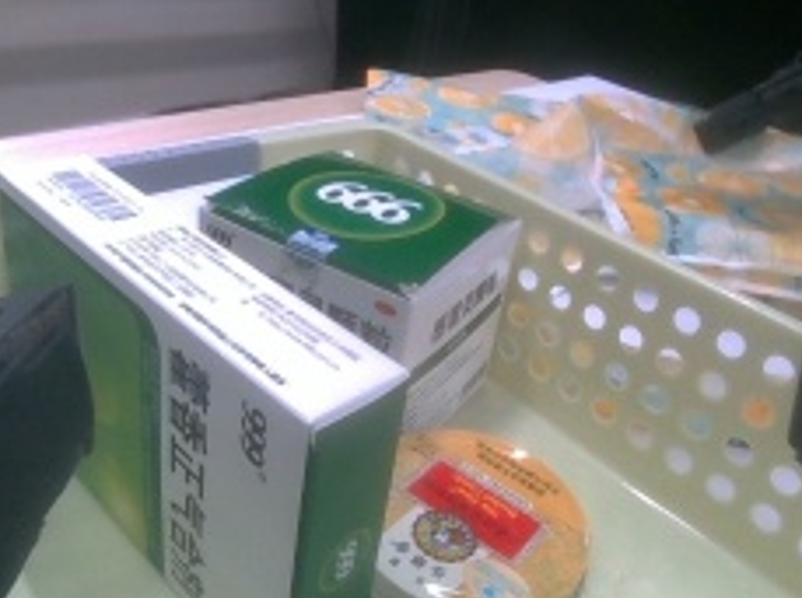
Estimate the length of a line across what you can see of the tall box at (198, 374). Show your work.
True span ≈ 14.8 cm
Endpoints: (22, 168), (370, 575)
Span in pixels = √((370 − 22)² + (575 − 168)²) = 535 px
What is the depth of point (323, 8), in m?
1.85
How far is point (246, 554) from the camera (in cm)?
17.4
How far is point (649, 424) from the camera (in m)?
0.26
